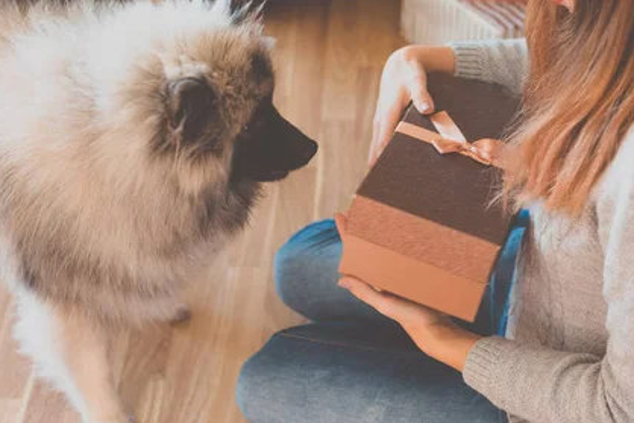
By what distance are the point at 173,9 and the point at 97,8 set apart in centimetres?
14

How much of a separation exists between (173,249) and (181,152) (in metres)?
0.20

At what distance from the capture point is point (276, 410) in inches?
54.3

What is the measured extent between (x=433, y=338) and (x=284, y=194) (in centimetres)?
80

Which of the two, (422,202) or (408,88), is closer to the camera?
(422,202)

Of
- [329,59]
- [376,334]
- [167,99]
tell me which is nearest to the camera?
[167,99]

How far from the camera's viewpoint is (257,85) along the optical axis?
3.91 ft

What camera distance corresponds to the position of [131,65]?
3.58ft

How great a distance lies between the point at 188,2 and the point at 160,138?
0.74 feet

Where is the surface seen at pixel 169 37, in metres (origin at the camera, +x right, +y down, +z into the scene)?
(-0.18, -0.22, 1.12)

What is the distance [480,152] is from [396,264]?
0.17m

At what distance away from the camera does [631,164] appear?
854 millimetres

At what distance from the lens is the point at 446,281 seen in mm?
1044

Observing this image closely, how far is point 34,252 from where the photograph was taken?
4.10 feet

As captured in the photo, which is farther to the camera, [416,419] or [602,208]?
[416,419]

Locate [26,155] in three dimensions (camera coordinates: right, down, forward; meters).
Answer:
(-0.37, -0.07, 1.15)

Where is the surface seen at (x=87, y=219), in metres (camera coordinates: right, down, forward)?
(-0.30, 0.01, 1.18)

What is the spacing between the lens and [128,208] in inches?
46.2

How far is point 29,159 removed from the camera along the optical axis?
115cm

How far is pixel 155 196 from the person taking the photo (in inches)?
46.1

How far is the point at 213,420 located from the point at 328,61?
1.01m

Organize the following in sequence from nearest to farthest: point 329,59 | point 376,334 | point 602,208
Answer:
point 602,208, point 376,334, point 329,59

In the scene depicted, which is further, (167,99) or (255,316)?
(255,316)
